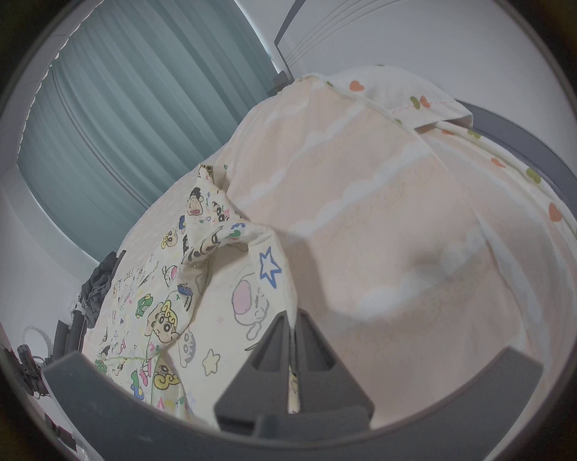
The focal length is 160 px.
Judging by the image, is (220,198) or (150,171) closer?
(220,198)

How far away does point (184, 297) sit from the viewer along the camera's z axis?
0.421ft

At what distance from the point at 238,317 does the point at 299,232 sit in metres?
0.084

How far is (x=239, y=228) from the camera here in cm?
10.5

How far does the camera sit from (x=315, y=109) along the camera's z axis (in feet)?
0.498

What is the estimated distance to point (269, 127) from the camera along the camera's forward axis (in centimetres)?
17.6

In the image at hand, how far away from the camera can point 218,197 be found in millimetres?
180

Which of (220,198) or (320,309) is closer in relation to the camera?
(320,309)

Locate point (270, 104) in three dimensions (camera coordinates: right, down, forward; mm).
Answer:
(-26, -198, 202)

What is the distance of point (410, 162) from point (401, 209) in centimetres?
3.9

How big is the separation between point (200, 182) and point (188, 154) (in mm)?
1333

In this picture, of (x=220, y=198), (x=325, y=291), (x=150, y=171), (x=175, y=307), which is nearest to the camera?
(x=325, y=291)

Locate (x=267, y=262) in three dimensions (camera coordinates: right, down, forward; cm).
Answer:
(-1.3, 2.0, 9.8)

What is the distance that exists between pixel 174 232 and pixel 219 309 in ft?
0.751

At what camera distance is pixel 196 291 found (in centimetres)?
13.4

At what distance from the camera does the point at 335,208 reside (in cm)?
12.1

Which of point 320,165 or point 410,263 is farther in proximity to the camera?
point 320,165

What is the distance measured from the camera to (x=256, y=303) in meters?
0.103

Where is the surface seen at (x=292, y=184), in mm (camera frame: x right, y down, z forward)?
(5, -47, 153)

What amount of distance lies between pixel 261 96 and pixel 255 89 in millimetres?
76

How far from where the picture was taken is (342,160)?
12.7cm

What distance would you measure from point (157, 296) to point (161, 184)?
1564mm

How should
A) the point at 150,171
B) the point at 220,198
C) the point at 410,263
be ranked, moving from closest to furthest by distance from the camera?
the point at 410,263 → the point at 220,198 → the point at 150,171
